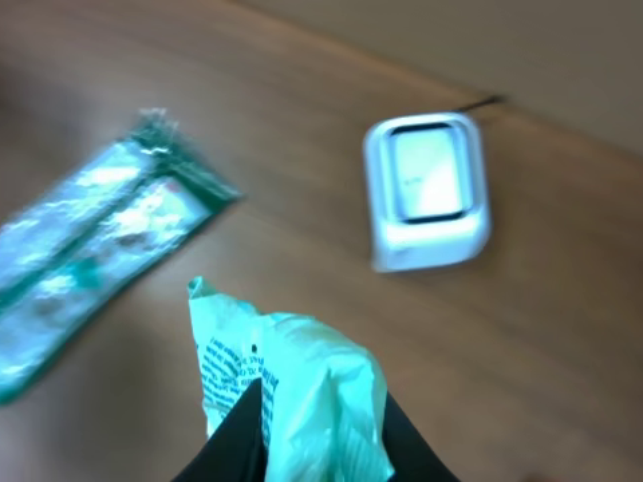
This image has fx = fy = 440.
Q: From where this photo was taken, how far away is point (89, 334)?
A: roughly 15.9 in
Q: camera to point (162, 287) distance pls
A: roughly 16.4 in
Q: Check which of point (260, 89) and point (583, 391) is farther from the camera.
A: point (260, 89)
Q: Between point (89, 334) and point (181, 134), what's the distance?
A: roughly 8.9 in
Q: Point (260, 89) and point (131, 355): distance?
A: roughly 12.3 in
Q: What is the true 3D distance from point (583, 391) to point (36, 251)?
A: roughly 20.6 in
Q: Distance of point (181, 134) from the lens?
A: roughly 18.6 in
